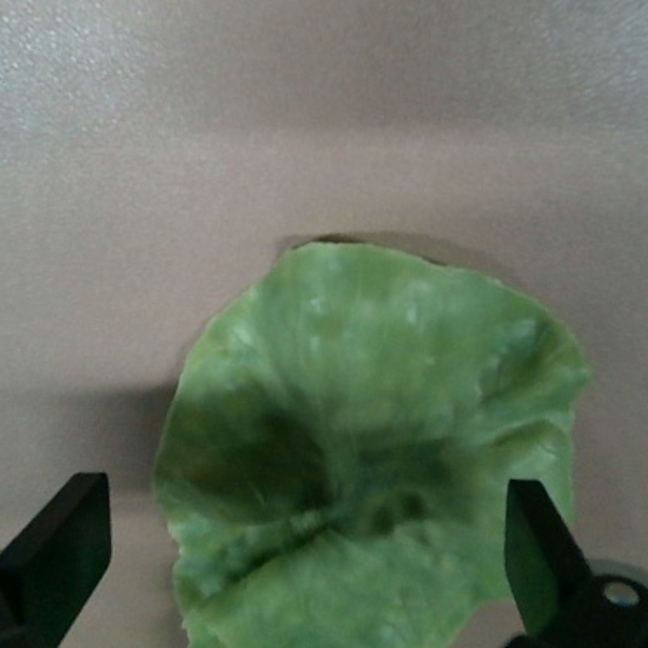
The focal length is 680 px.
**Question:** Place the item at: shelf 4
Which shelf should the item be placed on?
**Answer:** The item should go on shelf 4.

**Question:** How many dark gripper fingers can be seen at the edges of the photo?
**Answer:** Two fingers

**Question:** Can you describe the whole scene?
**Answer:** A wrinkled, leaf-like green object sits on a plain pinkish-beige surface and takes up much of the lower part of the view. Dark gripper fingers reach in from the lower left and lower right. Soft shadows fall on the surface, and nothing else stands out nearby.

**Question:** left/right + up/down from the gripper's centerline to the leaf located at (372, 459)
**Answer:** right: 1.5 cm; up: 1.5 cm

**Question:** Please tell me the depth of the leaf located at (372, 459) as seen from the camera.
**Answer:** about 16.0 cm

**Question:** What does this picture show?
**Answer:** It shows a crinkled green object that looks like a lettuce leaf, lying on a plain surface between two dark gripper fingers.

